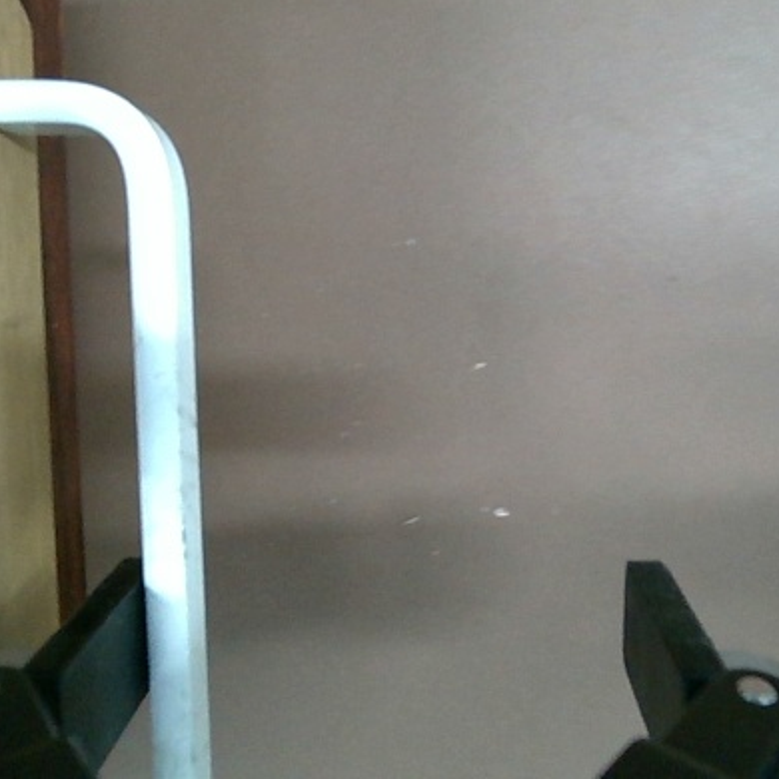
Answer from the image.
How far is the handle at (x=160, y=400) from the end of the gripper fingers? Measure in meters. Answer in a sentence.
The straight-line distance between the gripper tips and the handle at (x=160, y=400) is 0.069 m.
